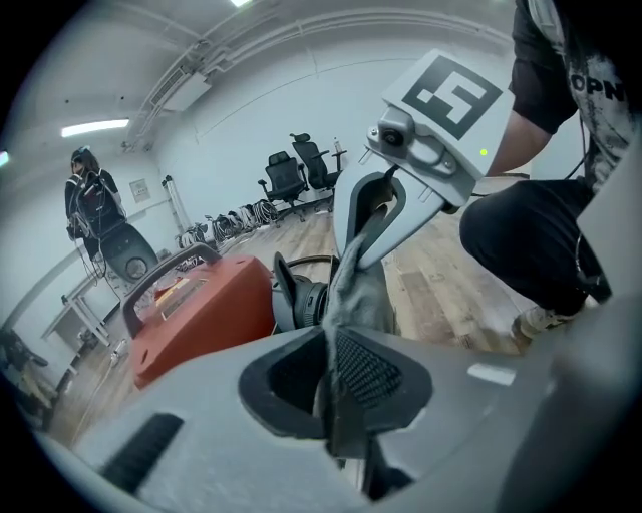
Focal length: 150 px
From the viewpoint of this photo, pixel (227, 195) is 2.66 metres away.
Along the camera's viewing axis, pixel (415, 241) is 0.85 metres out.
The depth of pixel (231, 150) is 2.21 metres.
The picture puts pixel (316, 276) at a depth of 0.81 metres.
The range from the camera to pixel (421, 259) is 0.70 metres.
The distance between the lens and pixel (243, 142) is 2.14 metres.
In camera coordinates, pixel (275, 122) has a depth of 1.95 metres.
